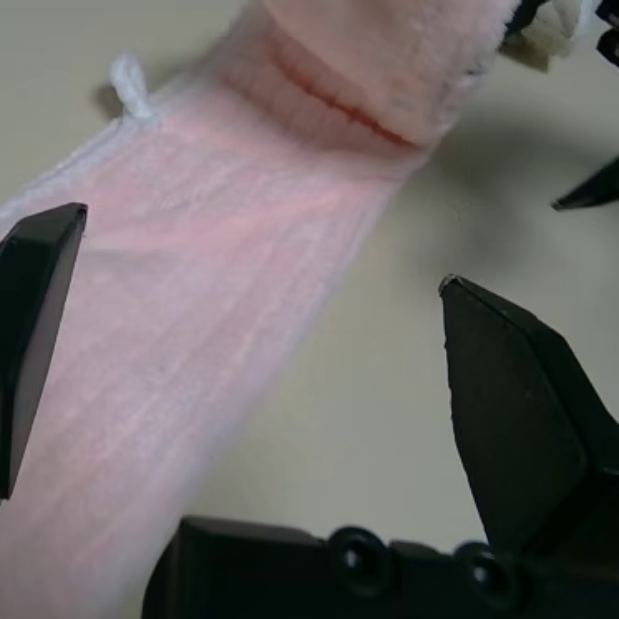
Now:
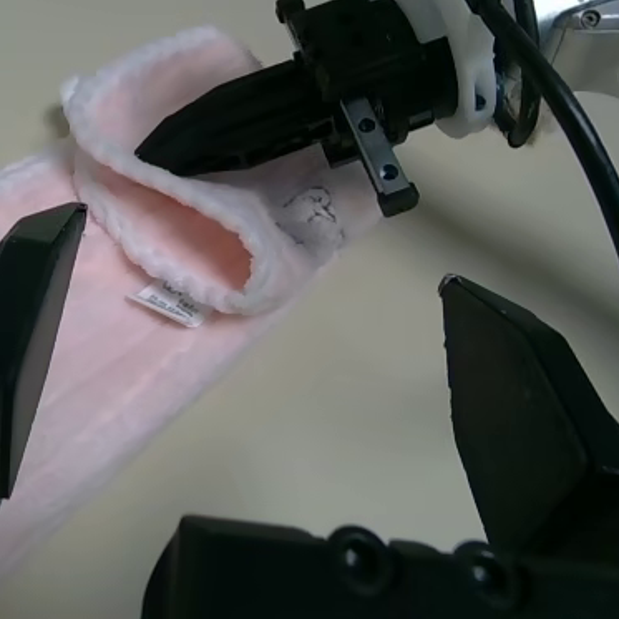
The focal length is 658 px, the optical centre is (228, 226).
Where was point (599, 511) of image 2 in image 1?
on the gripper
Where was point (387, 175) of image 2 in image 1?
moved
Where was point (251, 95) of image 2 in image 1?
moved
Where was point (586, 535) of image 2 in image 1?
on the gripper
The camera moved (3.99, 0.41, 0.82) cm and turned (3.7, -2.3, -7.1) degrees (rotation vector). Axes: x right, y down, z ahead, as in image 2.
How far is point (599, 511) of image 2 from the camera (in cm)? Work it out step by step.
In image 1: it moves with the camera, so can't triangulate
Estimated depth ≈ 8.1 cm
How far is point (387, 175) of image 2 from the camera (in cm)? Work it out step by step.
In image 1: it moved, so can't triangulate
Estimated depth ≈ 23.6 cm
